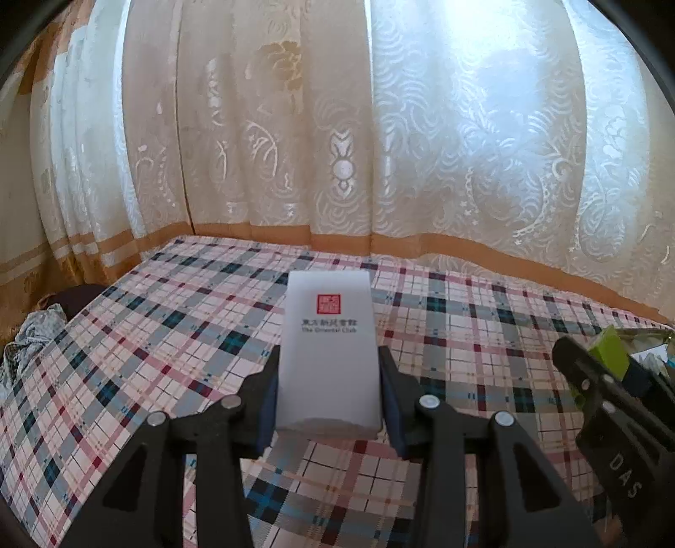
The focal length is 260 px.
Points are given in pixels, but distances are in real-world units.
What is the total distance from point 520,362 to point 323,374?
0.199m

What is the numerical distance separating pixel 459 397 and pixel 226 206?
386mm

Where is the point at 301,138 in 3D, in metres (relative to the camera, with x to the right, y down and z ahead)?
(-0.035, -0.182, 0.276)

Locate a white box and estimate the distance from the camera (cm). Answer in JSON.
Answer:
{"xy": [329, 354], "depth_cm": 10.2}

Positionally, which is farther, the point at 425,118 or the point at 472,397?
the point at 425,118

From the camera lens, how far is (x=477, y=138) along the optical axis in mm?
232

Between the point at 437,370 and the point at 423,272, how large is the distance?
14.8 centimetres

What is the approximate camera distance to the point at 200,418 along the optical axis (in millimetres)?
67

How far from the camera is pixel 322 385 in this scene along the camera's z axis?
0.094m

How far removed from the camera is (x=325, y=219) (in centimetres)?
32.8

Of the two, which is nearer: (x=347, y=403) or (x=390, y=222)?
(x=347, y=403)

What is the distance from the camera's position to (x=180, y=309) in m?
0.248

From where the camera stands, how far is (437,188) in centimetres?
27.8

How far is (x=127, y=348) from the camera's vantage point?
0.639ft

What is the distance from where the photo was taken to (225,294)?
0.886 feet

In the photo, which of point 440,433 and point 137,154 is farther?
point 137,154

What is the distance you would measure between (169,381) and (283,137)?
11.68 inches

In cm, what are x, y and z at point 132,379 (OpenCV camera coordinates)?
(-17.3, 7.9, 16.7)
